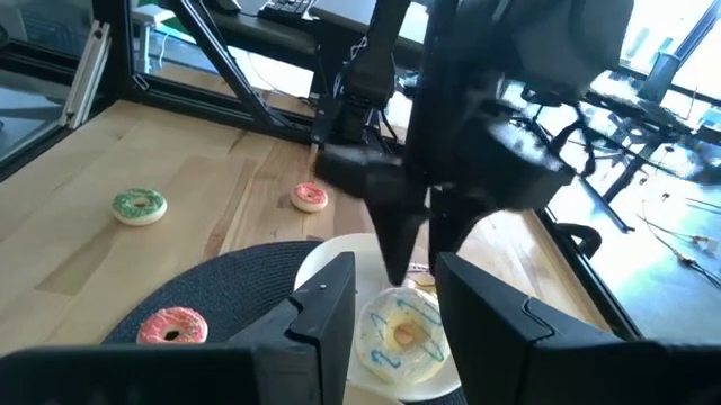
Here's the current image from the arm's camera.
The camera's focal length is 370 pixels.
Which is farther away in this picture, the spot at (688, 209) or the spot at (85, 286)? -> the spot at (688, 209)
I need to know which of the spot at (357, 115) and the spot at (16, 234) is farther from the camera. -> the spot at (357, 115)
Checking: how far is the spot at (674, 234) from my camera right now? -> ~3085 mm
I need the actual distance from the spot at (674, 234) to the spot at (16, 234), not the on-screen one. -> ~4044 mm
What's the distance to the spot at (89, 44) from the camera position? -> ~509 mm
How far away from the viewer does the spot at (472, 100) sit? -> ~228 mm
